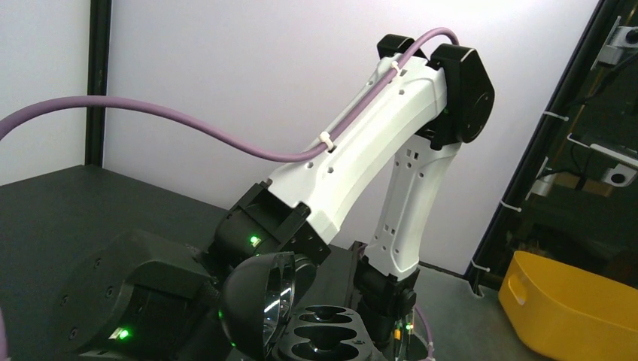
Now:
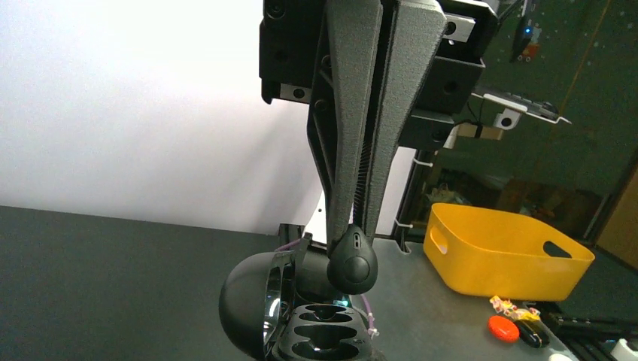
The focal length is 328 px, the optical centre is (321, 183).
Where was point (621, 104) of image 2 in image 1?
out of view
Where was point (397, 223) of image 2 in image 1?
[473, 264]
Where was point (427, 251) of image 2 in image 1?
[502, 299]
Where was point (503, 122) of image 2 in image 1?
[614, 178]
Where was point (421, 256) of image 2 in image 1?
[495, 303]
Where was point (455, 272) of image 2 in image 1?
[532, 327]
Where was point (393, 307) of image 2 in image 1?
[455, 345]
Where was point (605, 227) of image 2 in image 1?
out of view
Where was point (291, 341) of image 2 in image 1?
on the gripper
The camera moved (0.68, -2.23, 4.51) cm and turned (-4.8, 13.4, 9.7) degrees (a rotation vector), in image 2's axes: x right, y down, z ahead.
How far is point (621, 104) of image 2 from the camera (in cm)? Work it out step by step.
In image 1: out of view, so can't triangulate
Estimated depth ≈ 263.6 cm
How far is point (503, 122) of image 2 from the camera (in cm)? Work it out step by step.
In image 1: (614, 178)
Lens distortion: small
Corrected for the turn = (614, 178) rotated by (4.8, -13.4, -9.7) degrees = (494, 117)
Disparity in x = 494 − 503 = -9 px, too small to triangulate
Estimated depth ≈ 78.1 cm
